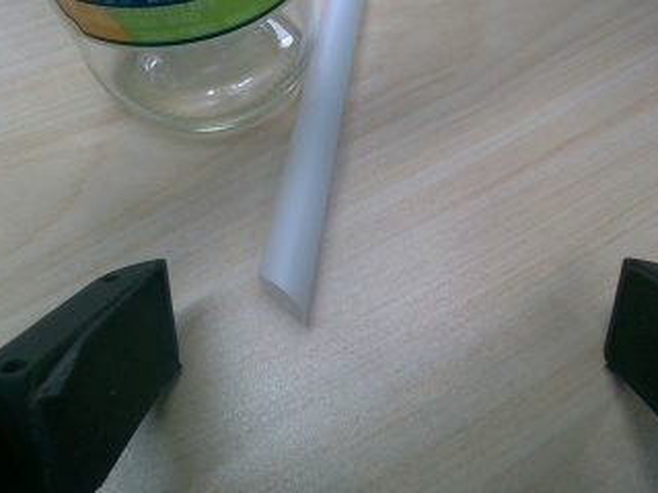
Input: Checking: how far is the spot at 1,284 from the spot at 198,311, in metres? Round it. Digits only.
Output: 0.05
Input: what's the real distance the spot at 290,255 to the spot at 547,278
In metres, please. Round it. Digits only.
Output: 0.06
Input: What's the distance between the spot at 66,366 and the spot at 554,395, in metres? Round it. Digits only.
Output: 0.09
Input: Guess how far the spot at 547,278 is from the lens. In metres, please. Round it. Digits only.
Output: 0.10
Input: Can you tell how far the spot at 401,136 is from the camera, in metres? Round it. Digits only.
Output: 0.12
Input: Camera distance of the spot at 554,395, in metres? Round it. Digits only.
Output: 0.09
Input: Can you tell me which is farther away, the spot at 1,284 or the spot at 66,366?
Output: spot at 1,284
Input: i need the depth for the spot at 290,255
In metres, please. Round it. Digits only.
Output: 0.11
